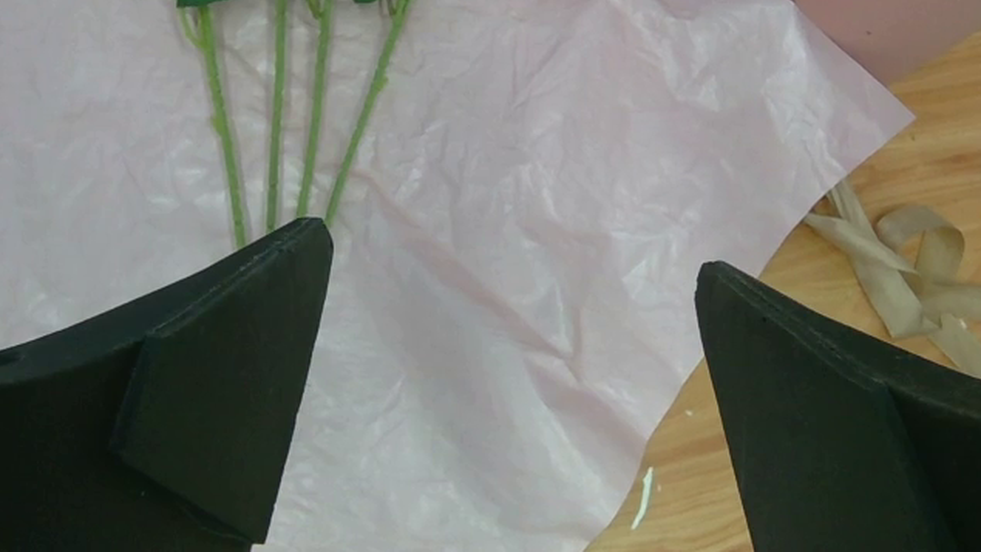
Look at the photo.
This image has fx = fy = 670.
Q: From the camera's view, compared with the paper near (623, 122), is the tan ribbon near (924, 303) right or left?
A: right
Q: To put the paper near (623, 122) at the tan ribbon near (924, 303), which way in the frame must it move? Answer with up or down.
A: down
Q: In the direction the gripper is pointing, would moving 5 in take the fingertips beyond the paper near (623, 122)? Yes or no?
A: no
